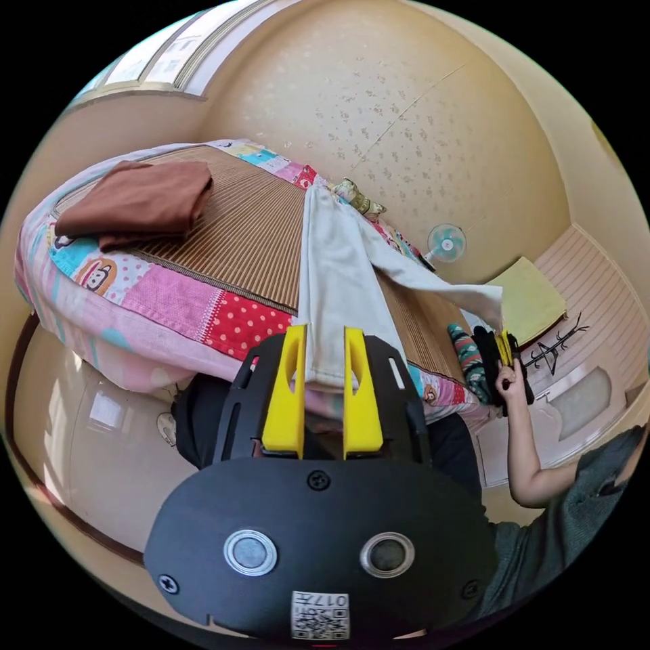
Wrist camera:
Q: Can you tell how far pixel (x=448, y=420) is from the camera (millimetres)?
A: Around 585 millimetres.
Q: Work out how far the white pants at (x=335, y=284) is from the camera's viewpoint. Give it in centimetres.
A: Around 46.2 centimetres.
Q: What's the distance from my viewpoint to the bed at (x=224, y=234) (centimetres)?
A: Around 35.5 centimetres.
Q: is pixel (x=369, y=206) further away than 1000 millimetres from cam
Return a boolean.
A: True
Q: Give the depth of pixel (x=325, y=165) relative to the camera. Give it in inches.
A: Around 52.1 inches.
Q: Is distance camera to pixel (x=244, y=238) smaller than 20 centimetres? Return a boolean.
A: False
